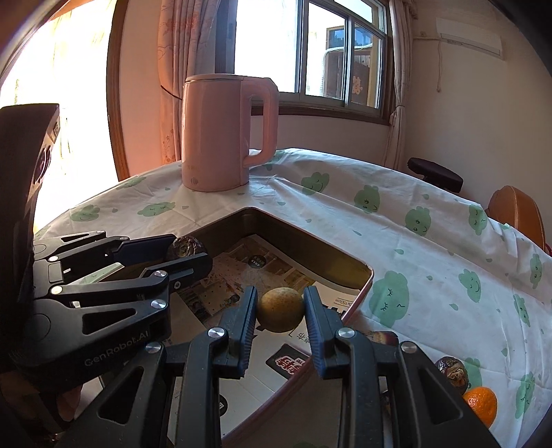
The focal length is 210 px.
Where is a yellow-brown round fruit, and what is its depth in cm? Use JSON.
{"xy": [280, 309], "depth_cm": 10.1}
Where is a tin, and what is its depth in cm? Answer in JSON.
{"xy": [311, 238], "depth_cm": 18.6}
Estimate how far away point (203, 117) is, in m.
0.296
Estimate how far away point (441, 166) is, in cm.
160.5
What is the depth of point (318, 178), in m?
0.358
